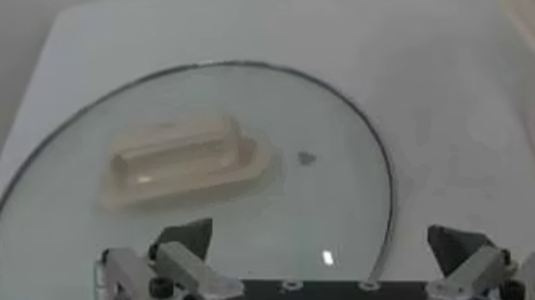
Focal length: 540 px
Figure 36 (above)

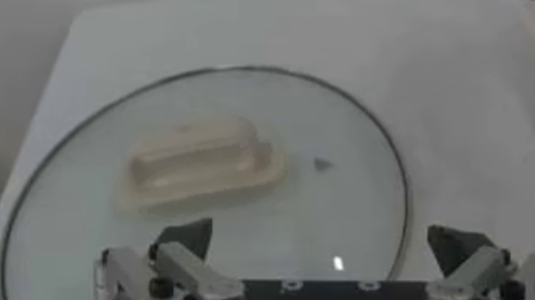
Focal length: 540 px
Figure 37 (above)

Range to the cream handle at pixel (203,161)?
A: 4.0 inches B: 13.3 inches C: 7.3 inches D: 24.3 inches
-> B
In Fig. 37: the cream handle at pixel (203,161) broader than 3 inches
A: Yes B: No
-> B
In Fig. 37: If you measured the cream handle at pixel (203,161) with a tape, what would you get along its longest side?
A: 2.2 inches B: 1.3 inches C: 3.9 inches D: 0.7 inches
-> C
